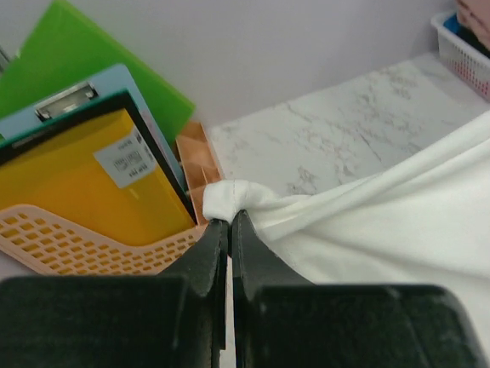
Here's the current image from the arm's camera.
Operator: Would you need to add to the peach divided organiser located at <48, 243>'s x-coordinate to reach the centre's x?
Robot: yes
Operator: For the shortest reach from an image edge to the green board located at <65, 50>, should the arm enter from the right or left edge?
Robot: left
